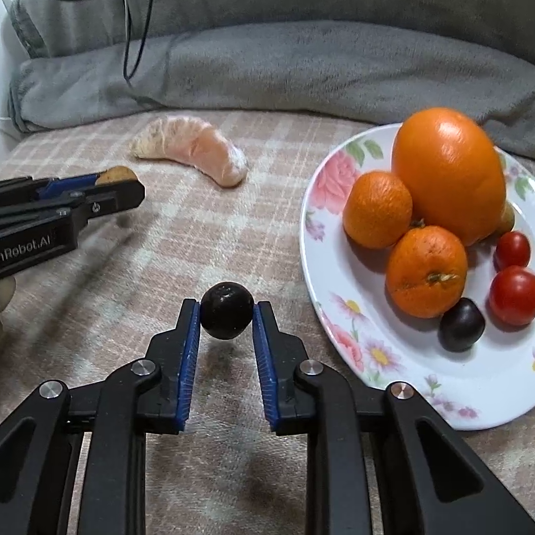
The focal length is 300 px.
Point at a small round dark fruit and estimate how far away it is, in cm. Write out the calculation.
Position in the image: (227, 303)
Opposite edges: (205, 330), (246, 289)
Size in pixels = sqrt((246 - 205)^2 + (330 - 289)^2) = 58 px
Physical size ≈ 2.4 cm
Distance = focal length * physical size / size in pixels = 300 * 2.4 / 58 = 12.4 cm
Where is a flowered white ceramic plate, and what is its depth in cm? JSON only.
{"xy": [364, 336], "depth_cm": 10.8}
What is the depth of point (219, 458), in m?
0.108
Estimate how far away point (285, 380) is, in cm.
7.6
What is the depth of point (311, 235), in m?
0.134
